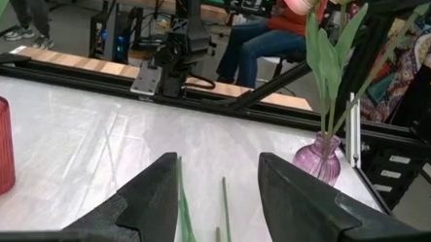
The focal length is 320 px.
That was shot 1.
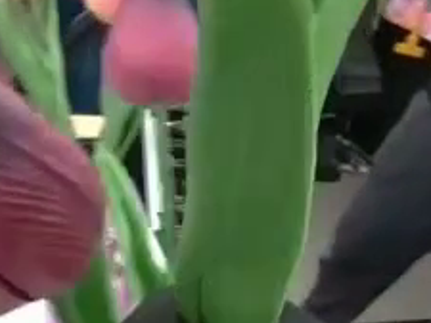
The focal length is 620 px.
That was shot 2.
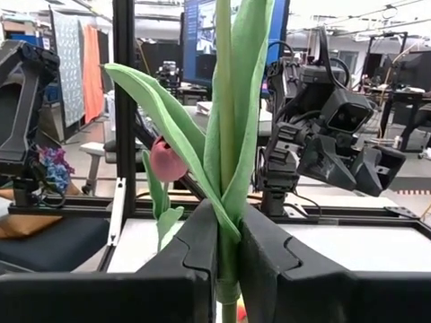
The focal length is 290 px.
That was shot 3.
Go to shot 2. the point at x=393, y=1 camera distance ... 266.3 cm
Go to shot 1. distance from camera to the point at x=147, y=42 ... 263.0 cm
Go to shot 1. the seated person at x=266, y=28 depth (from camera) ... 218.5 cm
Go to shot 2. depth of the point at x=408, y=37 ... 260.9 cm
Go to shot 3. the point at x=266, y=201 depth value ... 73.4 cm
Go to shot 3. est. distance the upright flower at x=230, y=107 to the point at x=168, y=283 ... 7.1 cm
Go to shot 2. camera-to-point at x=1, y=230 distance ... 7.9 cm
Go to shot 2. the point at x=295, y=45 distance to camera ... 7.8 cm
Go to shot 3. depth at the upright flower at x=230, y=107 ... 9.6 cm
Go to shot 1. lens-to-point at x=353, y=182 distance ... 56.8 cm
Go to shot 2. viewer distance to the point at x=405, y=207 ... 122.5 cm
